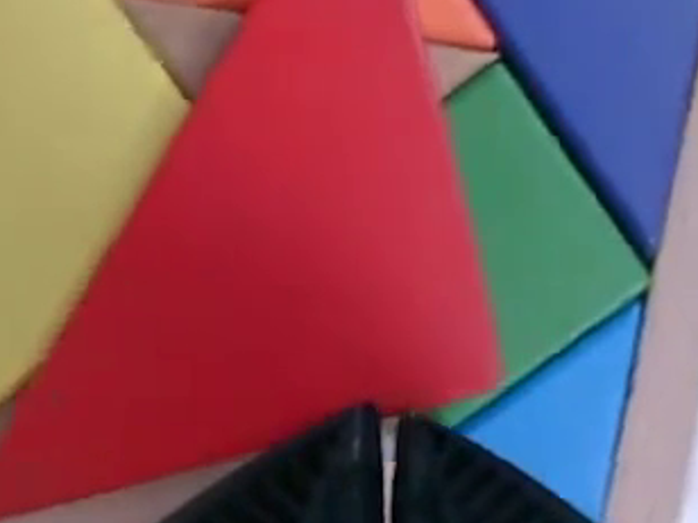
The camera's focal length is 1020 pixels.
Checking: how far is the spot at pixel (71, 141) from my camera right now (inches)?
approximately 5.4 inches
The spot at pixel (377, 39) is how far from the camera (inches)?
approximately 5.1 inches
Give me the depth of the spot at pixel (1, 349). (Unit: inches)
approximately 5.5 inches
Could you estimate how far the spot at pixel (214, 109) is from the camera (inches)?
approximately 5.2 inches
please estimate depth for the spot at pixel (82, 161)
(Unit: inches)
approximately 5.4 inches
